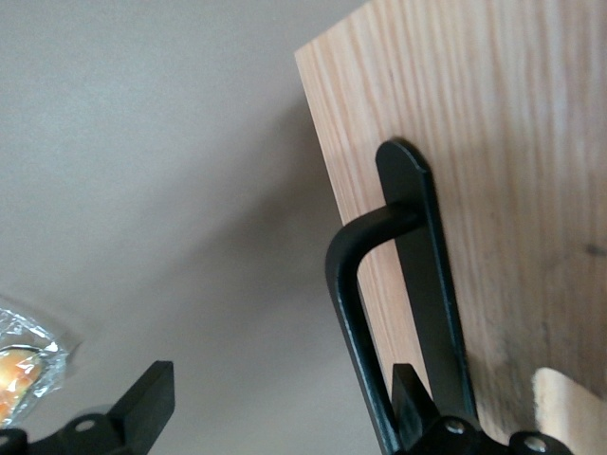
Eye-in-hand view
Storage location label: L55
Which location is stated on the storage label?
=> The stated storage location is L55.
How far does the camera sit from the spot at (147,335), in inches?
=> 13.8
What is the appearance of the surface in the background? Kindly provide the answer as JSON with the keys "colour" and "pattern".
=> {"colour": "grey", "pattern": "plain"}
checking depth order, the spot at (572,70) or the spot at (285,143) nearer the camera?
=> spot at (572,70)
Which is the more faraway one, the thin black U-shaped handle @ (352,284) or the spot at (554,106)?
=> thin black U-shaped handle @ (352,284)
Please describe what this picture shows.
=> The picture shows a wooden board fitted with a black handle, with dark gripper fingers at the lower edge and a clear plastic-wrapped item at the left, against a plain grey surface.
